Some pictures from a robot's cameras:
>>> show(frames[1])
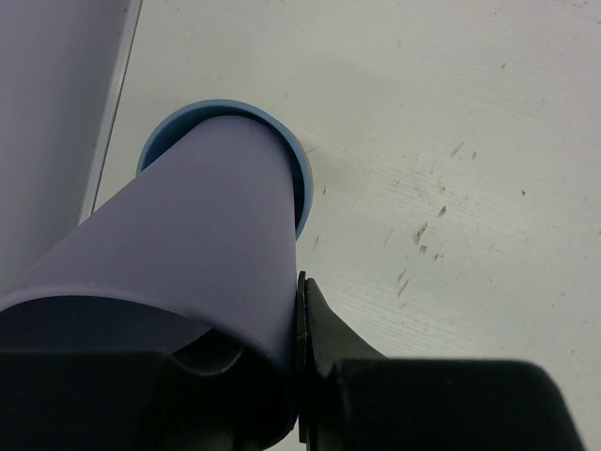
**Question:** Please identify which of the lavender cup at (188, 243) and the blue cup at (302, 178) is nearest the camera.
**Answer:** I'd say the lavender cup.

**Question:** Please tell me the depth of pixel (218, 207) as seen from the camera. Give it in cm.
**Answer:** It's 10.8 centimetres away.

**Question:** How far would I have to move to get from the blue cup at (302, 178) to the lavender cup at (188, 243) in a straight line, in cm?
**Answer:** approx 11.7 centimetres

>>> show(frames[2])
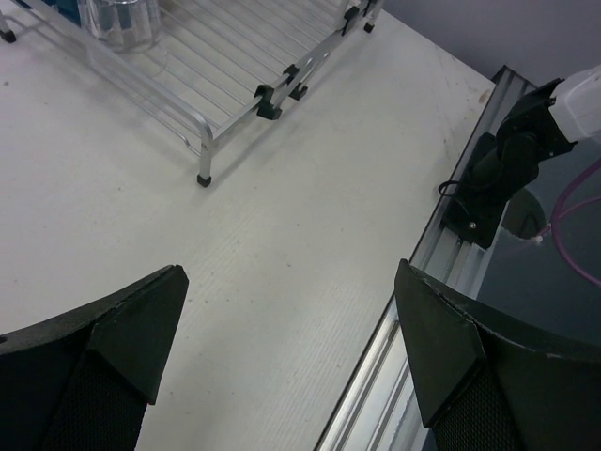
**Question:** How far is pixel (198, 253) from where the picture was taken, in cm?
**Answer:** About 38.2 centimetres.

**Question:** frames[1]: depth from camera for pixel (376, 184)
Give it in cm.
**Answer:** Close to 32.5 centimetres.

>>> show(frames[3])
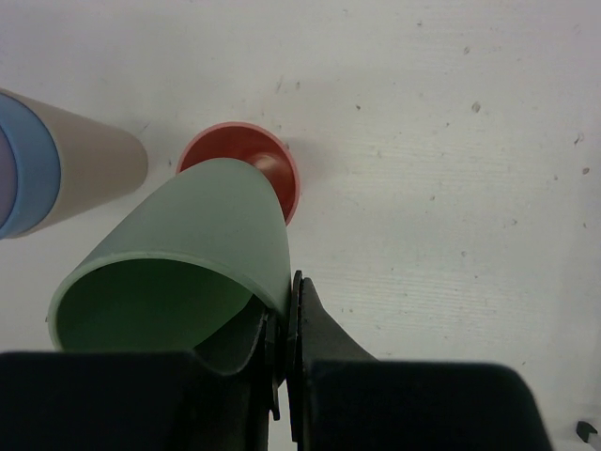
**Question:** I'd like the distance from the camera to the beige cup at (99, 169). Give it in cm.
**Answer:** The camera is 24.9 centimetres from the beige cup at (99, 169).

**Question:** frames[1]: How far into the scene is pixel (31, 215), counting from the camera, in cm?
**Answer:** About 33.1 centimetres from the camera.

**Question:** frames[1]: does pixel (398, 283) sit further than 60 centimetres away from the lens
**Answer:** No.

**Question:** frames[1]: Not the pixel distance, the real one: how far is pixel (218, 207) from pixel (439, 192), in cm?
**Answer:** Roughly 25.9 centimetres.

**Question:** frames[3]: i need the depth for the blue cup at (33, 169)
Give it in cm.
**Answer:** 18.8 centimetres, roughly.

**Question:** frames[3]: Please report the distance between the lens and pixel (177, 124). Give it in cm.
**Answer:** Approximately 32.4 centimetres.

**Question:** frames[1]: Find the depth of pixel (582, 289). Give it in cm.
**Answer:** Somewhere near 32.9 centimetres.

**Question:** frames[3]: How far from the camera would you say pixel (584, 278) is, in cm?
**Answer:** Approximately 32.5 centimetres.

